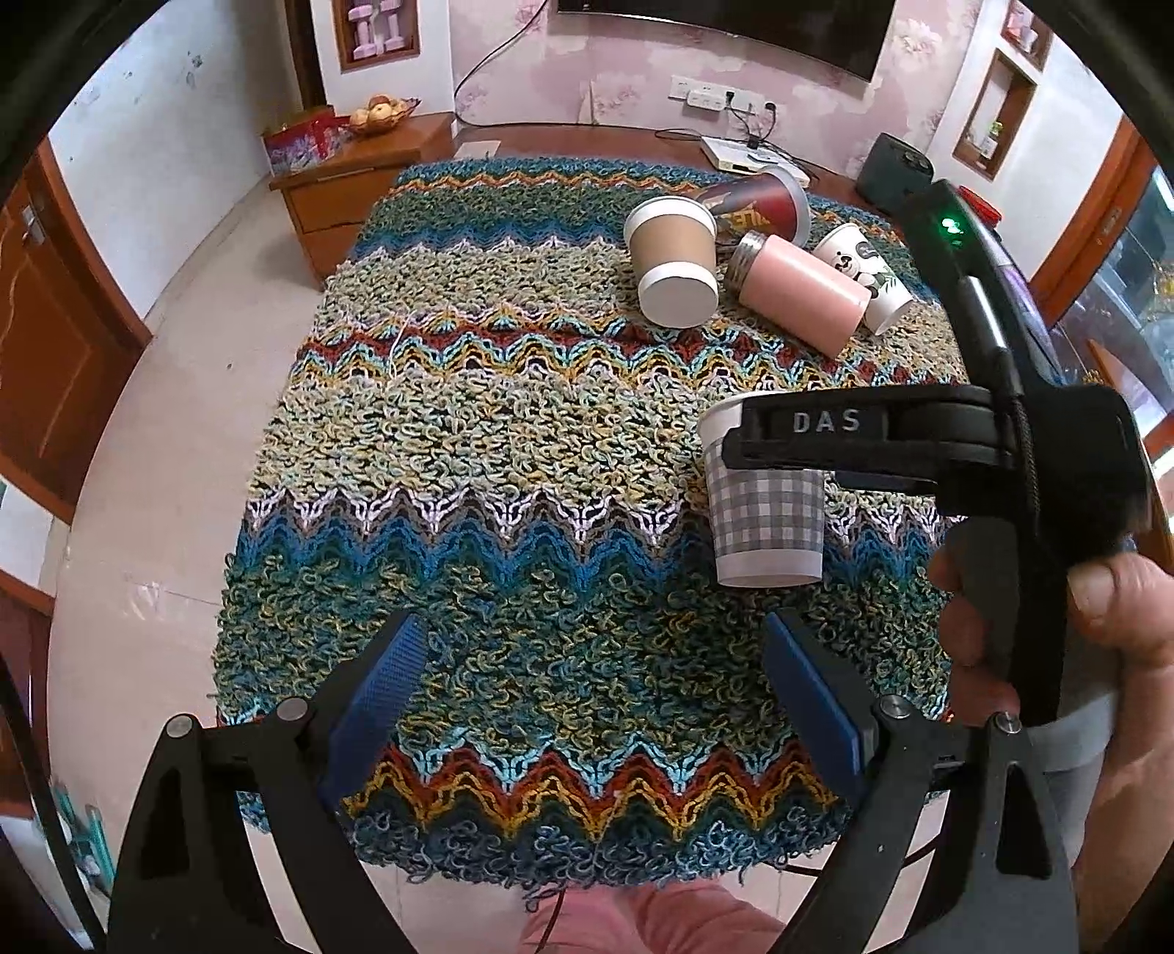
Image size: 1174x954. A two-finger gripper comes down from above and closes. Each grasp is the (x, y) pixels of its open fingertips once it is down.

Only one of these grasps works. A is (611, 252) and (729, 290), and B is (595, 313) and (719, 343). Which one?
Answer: A

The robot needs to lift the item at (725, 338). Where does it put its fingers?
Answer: [[615, 256], [726, 283]]

